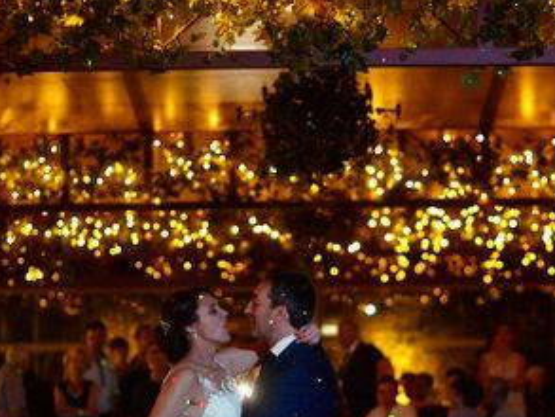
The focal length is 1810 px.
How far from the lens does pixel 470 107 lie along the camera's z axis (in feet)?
46.8

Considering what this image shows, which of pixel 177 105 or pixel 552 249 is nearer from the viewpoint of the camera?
pixel 177 105

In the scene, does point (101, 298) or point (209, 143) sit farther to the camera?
point (101, 298)

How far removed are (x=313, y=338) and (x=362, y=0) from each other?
9.93ft

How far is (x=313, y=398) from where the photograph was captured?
18.4 feet

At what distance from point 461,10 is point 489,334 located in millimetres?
16732

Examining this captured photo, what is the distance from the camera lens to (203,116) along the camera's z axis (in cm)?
1431

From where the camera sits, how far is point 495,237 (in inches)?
772

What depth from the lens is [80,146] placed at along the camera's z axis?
593 inches

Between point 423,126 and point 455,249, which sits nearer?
point 423,126

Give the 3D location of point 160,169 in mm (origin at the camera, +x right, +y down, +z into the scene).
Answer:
(-980, -323, 15184)

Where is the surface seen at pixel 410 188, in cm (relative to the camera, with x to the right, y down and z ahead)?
(112, -17, 1529)

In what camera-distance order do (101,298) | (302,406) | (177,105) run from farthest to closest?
1. (101,298)
2. (177,105)
3. (302,406)

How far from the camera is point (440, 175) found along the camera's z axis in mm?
14917

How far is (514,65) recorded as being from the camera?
8596 millimetres

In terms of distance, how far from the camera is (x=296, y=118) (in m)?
9.57

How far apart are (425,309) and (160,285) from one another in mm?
3734

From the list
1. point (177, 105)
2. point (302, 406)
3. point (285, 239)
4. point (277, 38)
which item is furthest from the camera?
point (285, 239)

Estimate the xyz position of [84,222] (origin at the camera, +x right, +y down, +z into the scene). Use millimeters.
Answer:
(-2001, 149, 18837)

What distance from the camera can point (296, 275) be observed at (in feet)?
19.1

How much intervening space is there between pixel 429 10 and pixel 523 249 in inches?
514

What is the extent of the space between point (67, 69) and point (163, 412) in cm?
310

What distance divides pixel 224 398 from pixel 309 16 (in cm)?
278
